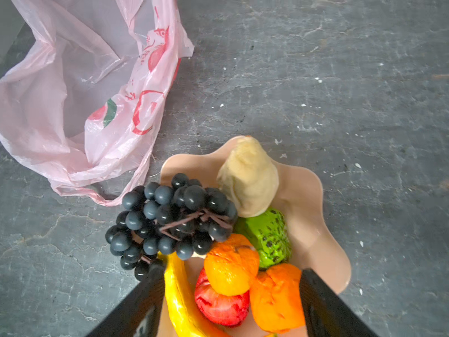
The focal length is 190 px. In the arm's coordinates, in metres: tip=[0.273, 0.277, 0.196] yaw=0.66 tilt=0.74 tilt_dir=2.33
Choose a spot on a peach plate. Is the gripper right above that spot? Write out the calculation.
Peach plate: pixel (311, 210)
Spot straight below the gripper: (239, 251)
Offset right in the picture ≈ 0.086 m
Offset up in the picture ≈ 0.039 m
Picture right, in the arm's axes = (cos(yaw), sin(yaw)) = (cos(0.66), sin(0.66)) = (0.790, 0.613)
Picture up, in the arm's axes = (-sin(yaw), cos(yaw)) = (-0.613, 0.790)
Move = offset right * picture right + offset up * picture up = 0.086 * (0.790, 0.613) + 0.039 * (-0.613, 0.790) = (0.044, 0.084) m
Target = tip + move = (0.273, 0.277) + (0.044, 0.084) = (0.317, 0.361) m
Distance to move = sqrt(0.044^2 + 0.084^2) = 0.095 m
Lined up (within 0.02 m)? 0.095 >= 0.02, so no
